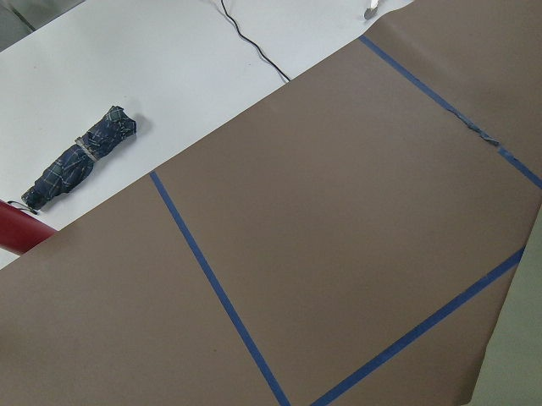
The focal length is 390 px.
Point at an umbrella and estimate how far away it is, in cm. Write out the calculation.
Location: (72, 167)
Opposite edges: (29, 205), (127, 116)
Apparent size = sqrt((127 - 29)^2 + (205 - 116)^2) = 132 px
Actual size: about 24.6 cm
Depth = focal length * actual size / apparent size = 390 * 24.6 / 132 = 72.7 cm
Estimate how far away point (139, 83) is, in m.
0.848
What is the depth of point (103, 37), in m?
0.941
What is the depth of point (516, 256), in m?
0.452
